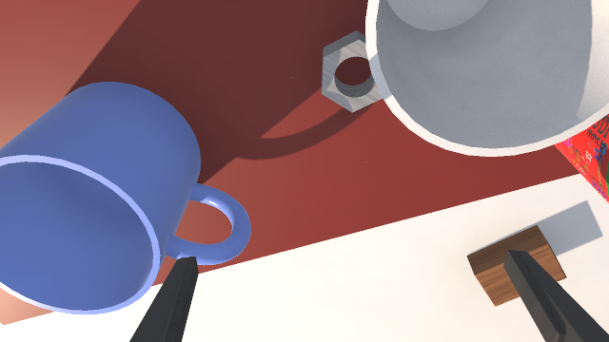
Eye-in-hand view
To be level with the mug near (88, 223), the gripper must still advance 0.108 m.
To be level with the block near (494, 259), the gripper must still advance 0.106 m.
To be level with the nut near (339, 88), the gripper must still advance 0.109 m.
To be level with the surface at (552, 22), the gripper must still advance 0.064 m.
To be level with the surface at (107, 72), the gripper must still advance 0.128 m.
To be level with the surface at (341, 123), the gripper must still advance 0.123 m.
